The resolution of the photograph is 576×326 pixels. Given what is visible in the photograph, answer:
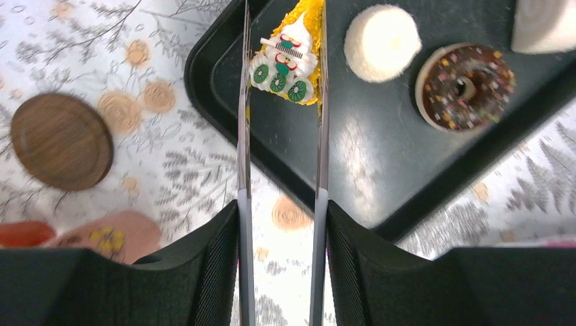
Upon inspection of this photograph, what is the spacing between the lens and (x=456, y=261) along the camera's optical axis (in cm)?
4.0

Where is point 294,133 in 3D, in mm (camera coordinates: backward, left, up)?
(-261, -4, 29)

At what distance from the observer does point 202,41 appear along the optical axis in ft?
0.724

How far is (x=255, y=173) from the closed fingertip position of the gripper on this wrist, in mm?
126

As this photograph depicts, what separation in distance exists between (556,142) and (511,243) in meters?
0.103

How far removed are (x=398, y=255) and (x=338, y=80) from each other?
0.648ft

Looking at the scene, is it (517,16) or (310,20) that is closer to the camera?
(310,20)

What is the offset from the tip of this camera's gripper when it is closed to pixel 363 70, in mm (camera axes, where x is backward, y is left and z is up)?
(-83, -61, 95)

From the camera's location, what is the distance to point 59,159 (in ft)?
0.864

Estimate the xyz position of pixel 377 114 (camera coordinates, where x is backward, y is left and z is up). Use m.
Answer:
(-0.256, -0.077, 0.045)

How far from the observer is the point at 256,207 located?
28.0cm

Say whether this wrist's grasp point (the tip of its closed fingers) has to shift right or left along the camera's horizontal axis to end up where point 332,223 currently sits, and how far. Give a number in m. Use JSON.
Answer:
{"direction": "right", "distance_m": 0.020}

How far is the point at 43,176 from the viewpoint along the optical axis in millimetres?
267

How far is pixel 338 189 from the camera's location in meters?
0.274

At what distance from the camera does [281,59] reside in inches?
5.74

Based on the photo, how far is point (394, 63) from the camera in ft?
0.722

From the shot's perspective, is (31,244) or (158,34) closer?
(158,34)

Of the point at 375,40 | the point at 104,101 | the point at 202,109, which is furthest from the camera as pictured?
the point at 104,101

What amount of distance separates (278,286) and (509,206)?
0.788ft

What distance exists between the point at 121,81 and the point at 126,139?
5.1 cm

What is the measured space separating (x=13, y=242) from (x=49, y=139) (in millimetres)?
94

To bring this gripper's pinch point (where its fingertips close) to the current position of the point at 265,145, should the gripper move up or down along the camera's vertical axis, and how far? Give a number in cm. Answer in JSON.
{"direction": "up", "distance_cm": 3.8}

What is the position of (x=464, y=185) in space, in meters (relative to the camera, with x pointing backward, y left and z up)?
(-0.246, -0.149, -0.017)

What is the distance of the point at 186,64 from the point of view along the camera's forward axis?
22.4cm

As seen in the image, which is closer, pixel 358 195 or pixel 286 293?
pixel 358 195

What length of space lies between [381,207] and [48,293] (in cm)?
27.2

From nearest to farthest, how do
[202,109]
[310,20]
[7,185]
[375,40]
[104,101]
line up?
[310,20], [375,40], [202,109], [104,101], [7,185]
